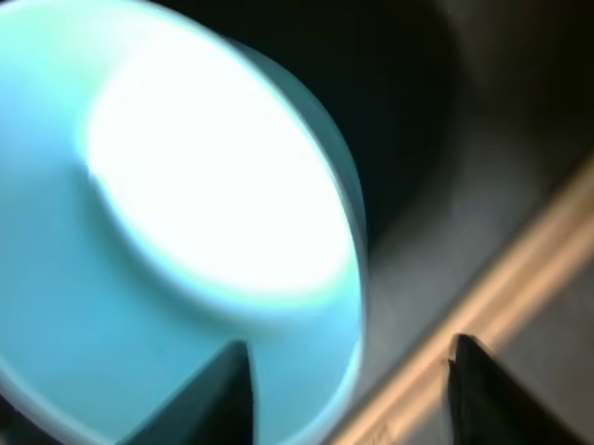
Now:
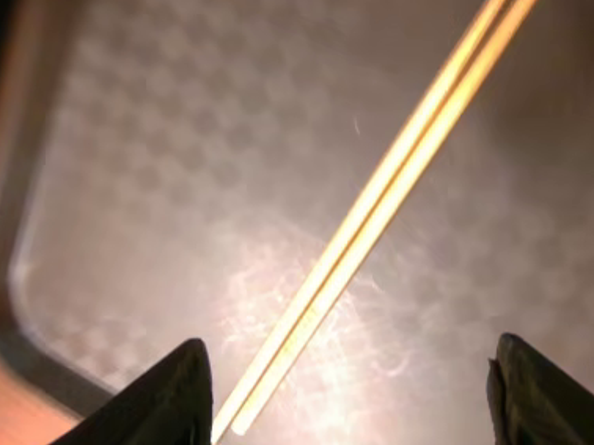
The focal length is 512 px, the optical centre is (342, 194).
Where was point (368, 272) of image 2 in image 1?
hidden
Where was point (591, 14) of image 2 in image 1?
out of view
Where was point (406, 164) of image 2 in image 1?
[526, 266]
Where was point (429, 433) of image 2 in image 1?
out of view
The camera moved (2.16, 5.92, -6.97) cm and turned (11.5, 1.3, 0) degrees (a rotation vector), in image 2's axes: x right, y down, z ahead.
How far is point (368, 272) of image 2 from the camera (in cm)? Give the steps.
In image 1: hidden, so can't triangulate
Depth ≈ 21.3 cm
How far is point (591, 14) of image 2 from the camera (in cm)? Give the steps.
In image 1: out of view, so can't triangulate
Depth ≈ 18.1 cm
